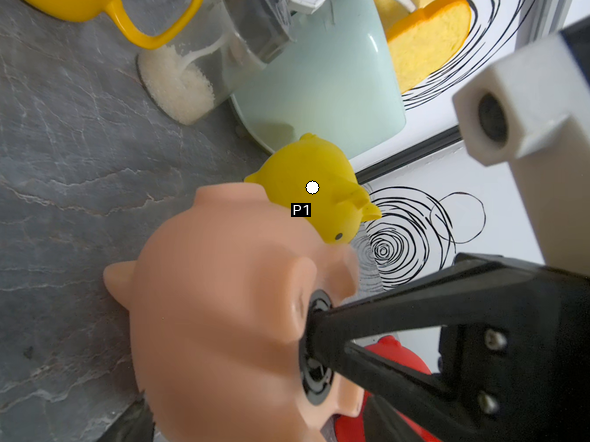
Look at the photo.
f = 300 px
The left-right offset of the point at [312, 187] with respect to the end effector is 5 cm to the right.
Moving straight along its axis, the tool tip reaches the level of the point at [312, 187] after 19 cm.
